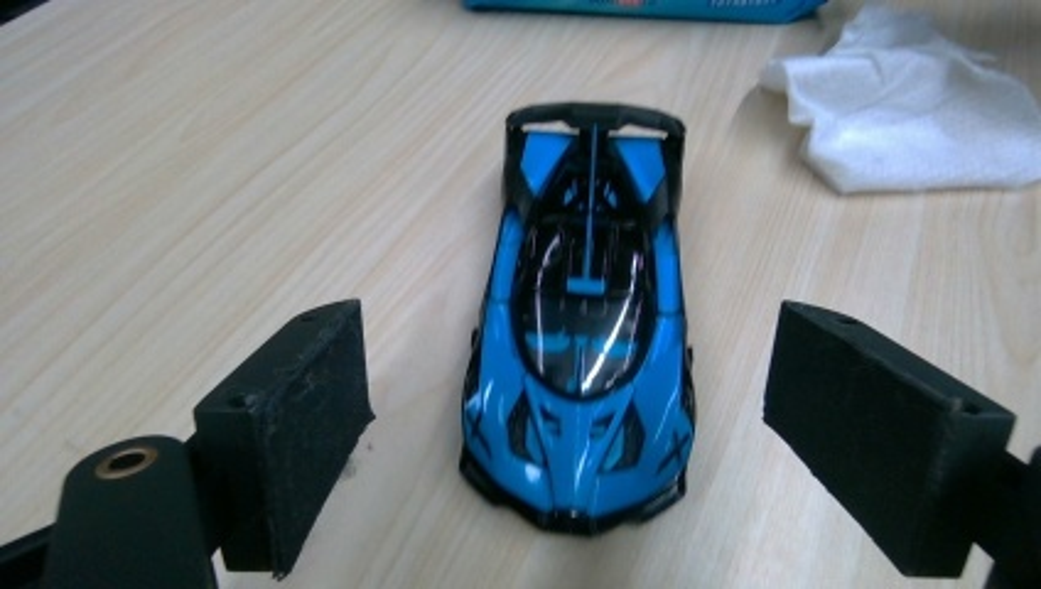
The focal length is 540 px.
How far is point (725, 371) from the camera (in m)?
0.179
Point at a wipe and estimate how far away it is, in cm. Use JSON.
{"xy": [924, 121], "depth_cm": 22.3}
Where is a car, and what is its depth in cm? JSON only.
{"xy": [575, 384], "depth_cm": 15.4}
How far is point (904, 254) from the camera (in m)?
0.203
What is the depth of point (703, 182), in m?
0.227
